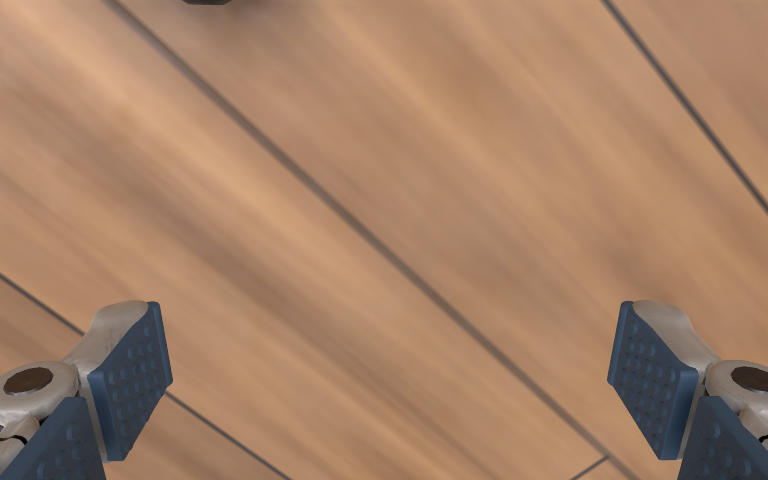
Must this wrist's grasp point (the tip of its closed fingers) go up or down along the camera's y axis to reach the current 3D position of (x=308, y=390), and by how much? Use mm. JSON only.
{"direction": "down", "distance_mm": 50}

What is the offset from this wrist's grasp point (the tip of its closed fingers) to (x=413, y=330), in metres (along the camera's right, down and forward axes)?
(0.012, 0.019, 0.131)

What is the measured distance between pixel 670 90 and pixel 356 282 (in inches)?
5.95

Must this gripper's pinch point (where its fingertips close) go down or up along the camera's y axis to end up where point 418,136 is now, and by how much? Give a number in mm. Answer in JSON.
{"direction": "up", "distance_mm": 66}

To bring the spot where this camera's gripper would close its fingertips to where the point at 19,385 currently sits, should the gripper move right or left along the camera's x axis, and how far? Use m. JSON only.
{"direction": "left", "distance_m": 0.066}

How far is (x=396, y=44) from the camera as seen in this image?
21.9 centimetres

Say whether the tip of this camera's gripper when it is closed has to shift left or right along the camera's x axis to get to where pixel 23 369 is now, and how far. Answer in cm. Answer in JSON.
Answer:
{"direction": "left", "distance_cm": 6.9}

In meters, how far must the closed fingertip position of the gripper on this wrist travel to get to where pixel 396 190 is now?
0.113

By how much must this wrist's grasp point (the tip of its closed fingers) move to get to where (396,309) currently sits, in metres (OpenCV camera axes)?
(0.004, 0.008, 0.126)

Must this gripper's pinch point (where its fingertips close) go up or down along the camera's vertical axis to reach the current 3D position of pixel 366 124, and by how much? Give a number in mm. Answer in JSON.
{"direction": "up", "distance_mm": 70}

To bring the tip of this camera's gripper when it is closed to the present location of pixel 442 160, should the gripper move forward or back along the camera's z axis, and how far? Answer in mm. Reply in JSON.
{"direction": "forward", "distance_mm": 99}

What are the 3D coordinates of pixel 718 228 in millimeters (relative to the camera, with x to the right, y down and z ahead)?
(145, -5, 249)

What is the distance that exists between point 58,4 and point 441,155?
0.509 feet

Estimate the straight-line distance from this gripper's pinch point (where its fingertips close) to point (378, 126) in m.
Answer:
0.116

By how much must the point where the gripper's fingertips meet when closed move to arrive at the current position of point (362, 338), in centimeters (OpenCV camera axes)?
(-1.2, 2.3, 13.2)

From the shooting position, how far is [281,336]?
270mm

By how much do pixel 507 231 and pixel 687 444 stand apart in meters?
0.149

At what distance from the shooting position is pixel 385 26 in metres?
0.216

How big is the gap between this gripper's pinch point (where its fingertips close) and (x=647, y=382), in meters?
0.057

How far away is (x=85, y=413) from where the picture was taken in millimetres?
102
